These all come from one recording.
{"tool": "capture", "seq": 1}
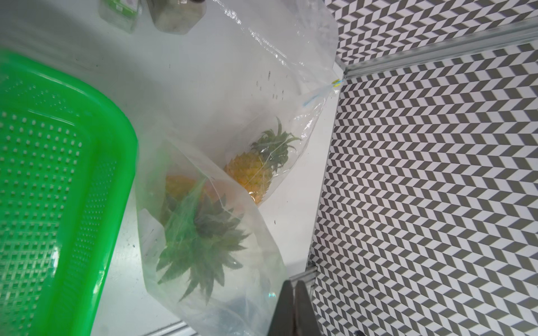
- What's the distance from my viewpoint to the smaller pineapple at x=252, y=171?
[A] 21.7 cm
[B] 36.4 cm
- [B] 36.4 cm
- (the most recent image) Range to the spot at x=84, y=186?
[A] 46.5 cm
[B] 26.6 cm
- [B] 26.6 cm
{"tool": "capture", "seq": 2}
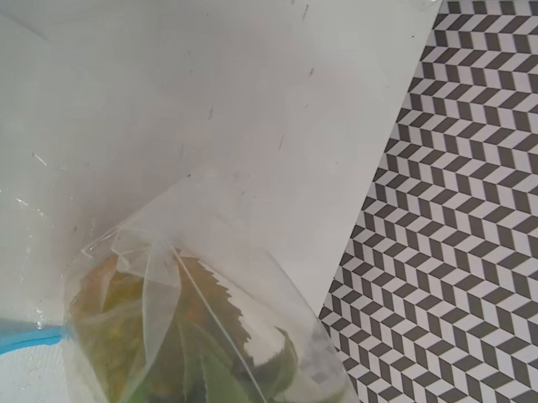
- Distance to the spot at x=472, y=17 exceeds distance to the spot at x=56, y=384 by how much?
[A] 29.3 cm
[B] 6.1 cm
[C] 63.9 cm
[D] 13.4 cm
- [A] 29.3 cm
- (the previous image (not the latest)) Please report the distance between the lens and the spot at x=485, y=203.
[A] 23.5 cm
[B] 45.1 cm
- [B] 45.1 cm
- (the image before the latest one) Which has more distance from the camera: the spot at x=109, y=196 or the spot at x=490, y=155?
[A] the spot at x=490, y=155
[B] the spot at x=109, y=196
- [A] the spot at x=490, y=155
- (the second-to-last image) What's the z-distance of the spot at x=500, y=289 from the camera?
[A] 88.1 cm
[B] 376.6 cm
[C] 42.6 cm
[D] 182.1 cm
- [C] 42.6 cm
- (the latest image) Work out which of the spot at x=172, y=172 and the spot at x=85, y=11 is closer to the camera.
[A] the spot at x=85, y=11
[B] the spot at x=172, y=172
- [A] the spot at x=85, y=11
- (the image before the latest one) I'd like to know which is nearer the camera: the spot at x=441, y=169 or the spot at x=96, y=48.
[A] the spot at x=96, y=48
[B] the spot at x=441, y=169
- [A] the spot at x=96, y=48
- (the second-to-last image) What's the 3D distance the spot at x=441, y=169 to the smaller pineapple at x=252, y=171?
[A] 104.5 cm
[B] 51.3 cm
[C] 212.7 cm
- [B] 51.3 cm
